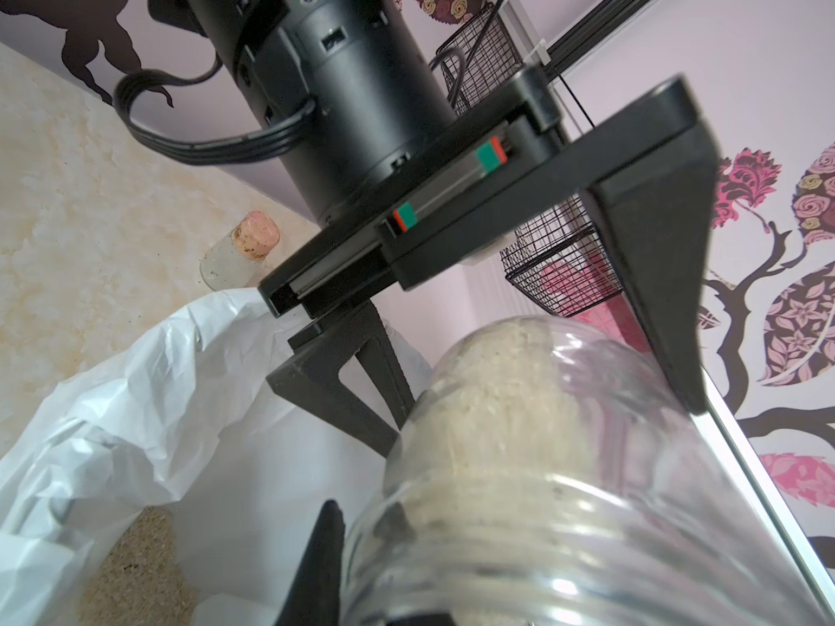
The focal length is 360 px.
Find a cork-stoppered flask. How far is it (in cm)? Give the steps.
Location: (240, 253)
Edges: (209, 287), (273, 222)
Size in the image = √((273 − 209)² + (287 − 222)²) = 91 px
Actual size ≈ 12.4 cm
Depth = focal length × actual size ÷ size in the image = 360 × 12.4 ÷ 91 = 49.1 cm
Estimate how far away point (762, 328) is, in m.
0.366
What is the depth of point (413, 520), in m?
0.080
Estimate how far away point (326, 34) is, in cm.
10.0
